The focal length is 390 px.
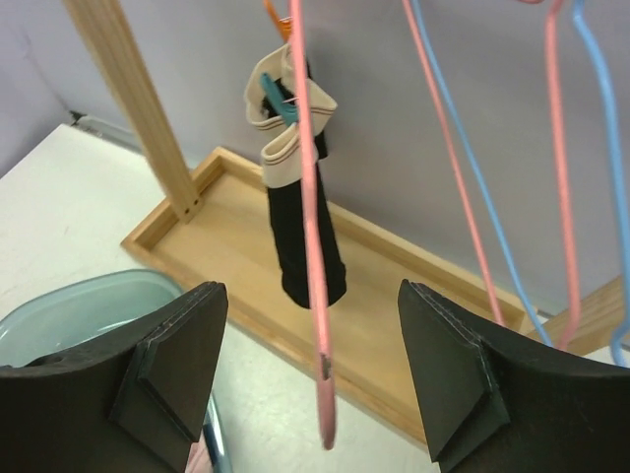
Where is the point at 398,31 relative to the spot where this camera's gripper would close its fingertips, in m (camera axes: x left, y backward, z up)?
(-0.086, -0.225, 0.217)

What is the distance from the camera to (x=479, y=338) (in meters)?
0.086

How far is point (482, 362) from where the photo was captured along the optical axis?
3.08 inches

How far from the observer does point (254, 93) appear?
0.367 metres

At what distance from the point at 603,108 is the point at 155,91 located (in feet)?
1.539

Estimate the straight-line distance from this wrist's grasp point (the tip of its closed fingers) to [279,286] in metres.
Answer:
0.455

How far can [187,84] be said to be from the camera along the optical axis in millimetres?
588

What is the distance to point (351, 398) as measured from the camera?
47.9 centimetres

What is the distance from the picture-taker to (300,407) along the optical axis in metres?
0.515

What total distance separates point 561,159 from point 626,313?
19.1cm

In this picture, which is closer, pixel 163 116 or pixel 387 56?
pixel 387 56

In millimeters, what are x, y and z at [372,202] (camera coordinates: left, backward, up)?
(-93, -610, 51)

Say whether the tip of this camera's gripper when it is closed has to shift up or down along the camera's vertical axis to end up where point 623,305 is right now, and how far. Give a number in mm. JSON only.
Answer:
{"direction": "down", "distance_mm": 30}

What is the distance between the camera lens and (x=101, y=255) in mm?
630

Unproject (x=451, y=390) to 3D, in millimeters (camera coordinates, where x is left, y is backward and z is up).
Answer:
(-34, -95, -39)

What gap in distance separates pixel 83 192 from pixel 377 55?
0.575 meters

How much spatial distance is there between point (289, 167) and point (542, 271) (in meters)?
0.462

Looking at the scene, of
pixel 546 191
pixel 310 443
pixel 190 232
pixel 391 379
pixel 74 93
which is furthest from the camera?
pixel 74 93

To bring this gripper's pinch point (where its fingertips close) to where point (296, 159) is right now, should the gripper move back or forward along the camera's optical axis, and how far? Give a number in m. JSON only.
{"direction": "forward", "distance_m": 0.126}

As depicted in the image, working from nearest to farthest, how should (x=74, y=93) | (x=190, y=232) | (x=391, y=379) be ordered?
(x=391, y=379), (x=190, y=232), (x=74, y=93)

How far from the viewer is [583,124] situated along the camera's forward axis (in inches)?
14.28

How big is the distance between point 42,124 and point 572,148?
35.56 inches

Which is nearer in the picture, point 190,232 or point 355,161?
point 355,161

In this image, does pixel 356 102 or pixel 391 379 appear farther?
pixel 391 379

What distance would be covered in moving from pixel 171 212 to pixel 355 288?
0.321m

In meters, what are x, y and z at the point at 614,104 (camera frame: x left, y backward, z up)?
(-0.261, -0.332, 0.113)

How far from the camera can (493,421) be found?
2.89 inches
